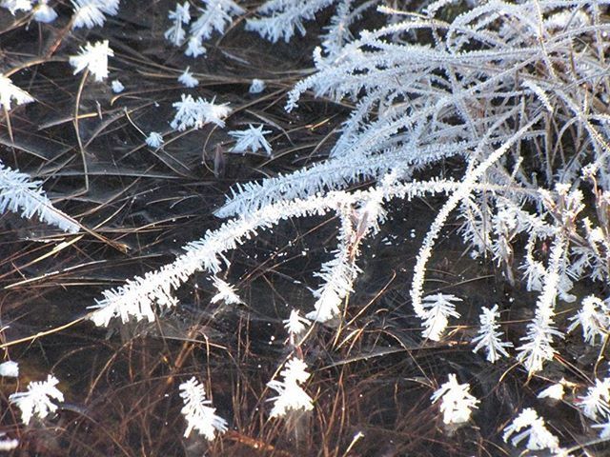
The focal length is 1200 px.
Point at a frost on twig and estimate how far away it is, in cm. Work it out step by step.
Position in the image: (543, 317)
Edge pixels: (531, 373), (560, 239)
Size in pixels = √((560 - 531)² + (373 - 239)²) = 137 px
Physical size ≈ 9.5 cm
Depth = focal length × physical size / size in pixels = 1200 × 9.5 / 137 = 83.2 cm
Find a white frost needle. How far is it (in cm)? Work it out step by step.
Position in the image: (199, 411)
Edge pixels: (185, 382), (213, 438)
Size in pixels = √((213 - 185)² + (438 - 382)²) = 63 px
Physical size ≈ 4.2 cm
Depth = focal length × physical size / size in pixels = 1200 × 4.2 / 63 = 80.0 cm
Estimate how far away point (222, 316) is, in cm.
87.0
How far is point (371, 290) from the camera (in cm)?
89.4
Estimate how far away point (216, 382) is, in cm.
82.7
